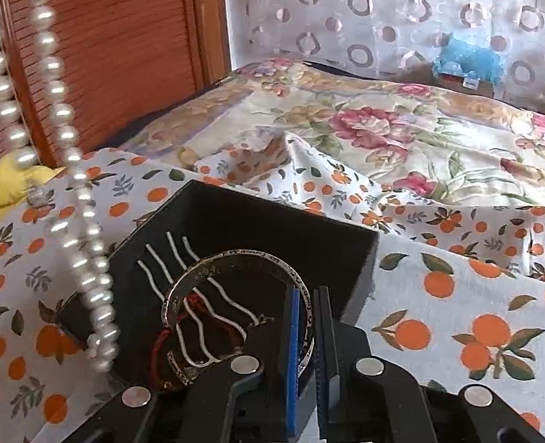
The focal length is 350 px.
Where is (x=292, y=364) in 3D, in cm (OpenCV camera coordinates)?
(0.5, 3.7, 8.4)

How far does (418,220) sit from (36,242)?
0.593m

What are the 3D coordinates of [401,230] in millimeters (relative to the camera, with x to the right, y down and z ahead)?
(233, 17, 604)

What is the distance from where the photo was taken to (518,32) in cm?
126.2

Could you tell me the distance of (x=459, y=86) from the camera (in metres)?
1.429

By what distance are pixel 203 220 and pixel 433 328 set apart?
0.538ft

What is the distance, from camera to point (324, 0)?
167.7 centimetres

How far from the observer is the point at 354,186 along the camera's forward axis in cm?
68.0

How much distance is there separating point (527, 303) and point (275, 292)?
0.171m

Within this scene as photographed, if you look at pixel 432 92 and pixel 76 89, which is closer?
pixel 76 89

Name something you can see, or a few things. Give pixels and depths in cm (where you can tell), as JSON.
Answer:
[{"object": "red cord", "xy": [162, 337]}, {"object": "bed", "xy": [504, 339], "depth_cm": 17.1}, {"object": "silver bangle", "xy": [205, 270]}, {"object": "box", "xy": [251, 220], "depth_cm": 21.2}, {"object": "orange-print cloth", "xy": [533, 327], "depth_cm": 17.0}]

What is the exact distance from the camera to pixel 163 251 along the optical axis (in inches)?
8.42

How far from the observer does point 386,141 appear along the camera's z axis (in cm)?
89.9

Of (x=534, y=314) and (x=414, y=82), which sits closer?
(x=534, y=314)

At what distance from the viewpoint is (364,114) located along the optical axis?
1038 millimetres

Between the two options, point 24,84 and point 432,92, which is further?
point 432,92

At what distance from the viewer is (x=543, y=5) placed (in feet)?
3.544

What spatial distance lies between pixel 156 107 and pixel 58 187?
34.18 inches
